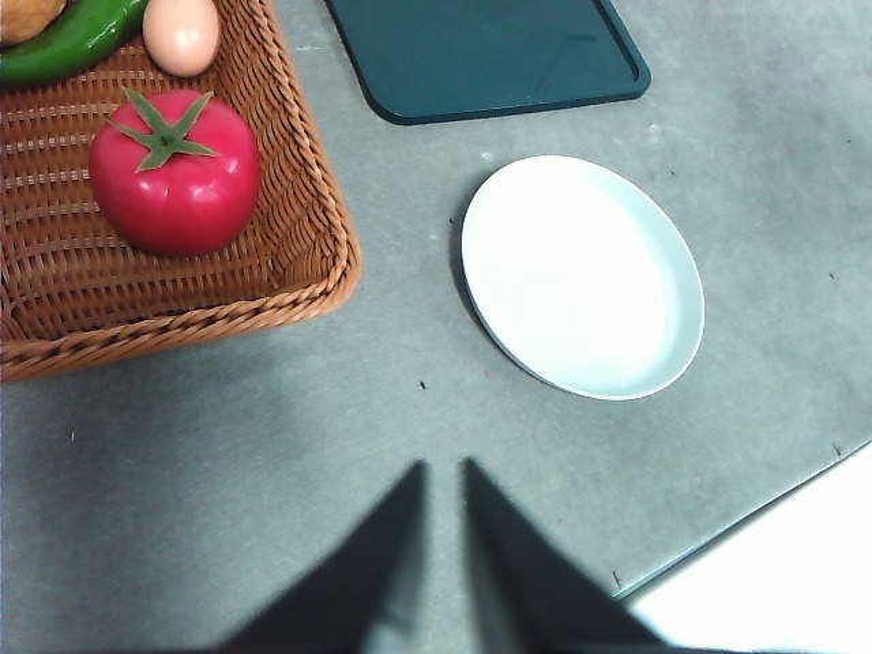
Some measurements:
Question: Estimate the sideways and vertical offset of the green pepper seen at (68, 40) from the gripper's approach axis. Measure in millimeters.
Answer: You'd move 211 millimeters to the left and 100 millimeters up.

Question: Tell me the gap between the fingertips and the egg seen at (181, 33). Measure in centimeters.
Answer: About 34.4 centimeters from the egg seen at (181, 33).

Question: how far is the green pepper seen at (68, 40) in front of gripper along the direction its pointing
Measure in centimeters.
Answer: Close to 27.3 centimeters.

